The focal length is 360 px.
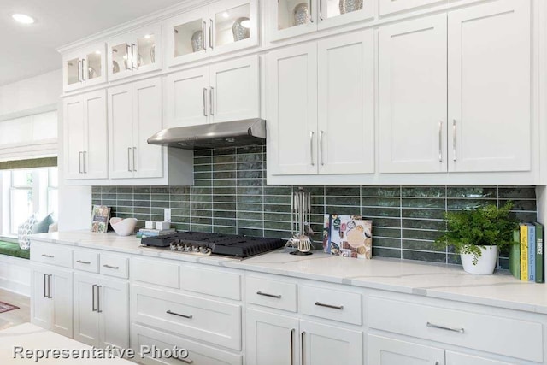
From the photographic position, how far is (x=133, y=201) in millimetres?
3467

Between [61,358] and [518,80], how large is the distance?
207 centimetres

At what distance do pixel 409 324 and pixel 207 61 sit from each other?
207cm

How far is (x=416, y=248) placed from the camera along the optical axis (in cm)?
212

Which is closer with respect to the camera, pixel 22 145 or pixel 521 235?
pixel 521 235

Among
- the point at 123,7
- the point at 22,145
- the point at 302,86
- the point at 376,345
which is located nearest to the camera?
the point at 376,345

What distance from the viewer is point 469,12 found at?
1.70 m

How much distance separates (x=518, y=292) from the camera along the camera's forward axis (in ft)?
4.84

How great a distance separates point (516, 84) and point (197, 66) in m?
1.96

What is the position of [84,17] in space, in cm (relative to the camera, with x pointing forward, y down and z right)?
(280, -129, -147)

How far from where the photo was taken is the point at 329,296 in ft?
5.84

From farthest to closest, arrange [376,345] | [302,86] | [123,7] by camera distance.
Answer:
[123,7]
[302,86]
[376,345]

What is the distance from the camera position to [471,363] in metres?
1.46

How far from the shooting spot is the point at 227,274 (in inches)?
83.4

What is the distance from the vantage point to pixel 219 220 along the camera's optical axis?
291 centimetres

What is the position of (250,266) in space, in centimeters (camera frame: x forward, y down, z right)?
(202, 47, -13)

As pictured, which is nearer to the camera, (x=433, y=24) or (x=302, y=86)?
(x=433, y=24)

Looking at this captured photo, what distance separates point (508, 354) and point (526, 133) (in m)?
0.93

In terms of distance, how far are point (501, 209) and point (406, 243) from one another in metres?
0.55

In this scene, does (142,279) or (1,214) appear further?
(1,214)

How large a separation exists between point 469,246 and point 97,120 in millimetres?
3022

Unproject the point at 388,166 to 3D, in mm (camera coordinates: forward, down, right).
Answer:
(1903, -86, 609)

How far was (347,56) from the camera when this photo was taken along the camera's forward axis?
2025mm
